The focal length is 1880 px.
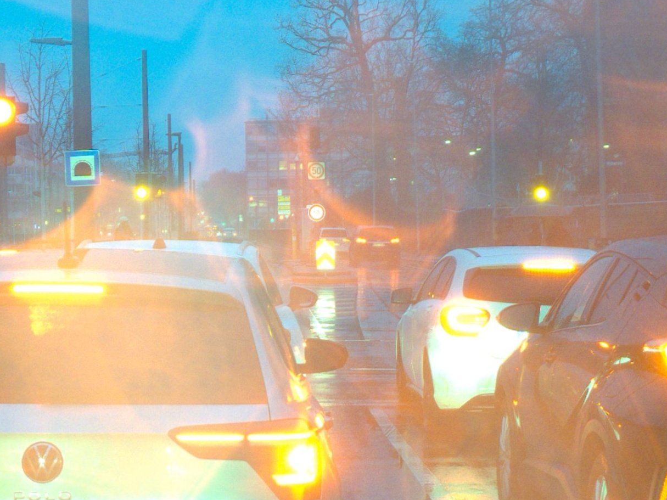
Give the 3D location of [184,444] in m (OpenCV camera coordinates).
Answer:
(-0.41, 0.53, 5.15)

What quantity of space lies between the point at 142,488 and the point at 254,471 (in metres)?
0.31

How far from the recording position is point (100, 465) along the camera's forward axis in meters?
5.12

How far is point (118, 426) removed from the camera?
16.9ft

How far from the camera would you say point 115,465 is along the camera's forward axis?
5.12m

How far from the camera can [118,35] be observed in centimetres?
3157

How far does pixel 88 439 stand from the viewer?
5133 millimetres

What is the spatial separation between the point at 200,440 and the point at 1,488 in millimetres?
558

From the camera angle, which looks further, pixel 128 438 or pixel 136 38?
pixel 136 38

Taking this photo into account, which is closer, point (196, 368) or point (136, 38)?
point (196, 368)

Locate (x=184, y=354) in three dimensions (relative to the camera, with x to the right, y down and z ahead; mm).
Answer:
(-409, 287, 5166)

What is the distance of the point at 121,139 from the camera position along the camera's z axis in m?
31.7

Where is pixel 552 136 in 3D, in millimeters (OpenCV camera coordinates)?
(1596, -818, 13803)

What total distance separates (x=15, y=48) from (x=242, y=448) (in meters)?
27.0

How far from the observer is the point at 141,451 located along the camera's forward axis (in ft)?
16.9

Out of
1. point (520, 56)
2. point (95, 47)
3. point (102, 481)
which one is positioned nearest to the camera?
point (102, 481)

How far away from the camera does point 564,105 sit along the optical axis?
13819mm

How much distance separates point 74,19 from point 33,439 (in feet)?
88.7

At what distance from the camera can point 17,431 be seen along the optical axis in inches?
201

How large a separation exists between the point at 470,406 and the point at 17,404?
8.88 m

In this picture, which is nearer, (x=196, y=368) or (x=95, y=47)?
(x=196, y=368)

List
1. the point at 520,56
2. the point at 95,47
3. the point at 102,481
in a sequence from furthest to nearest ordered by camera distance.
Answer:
the point at 95,47
the point at 520,56
the point at 102,481

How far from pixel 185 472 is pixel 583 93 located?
8.93 metres
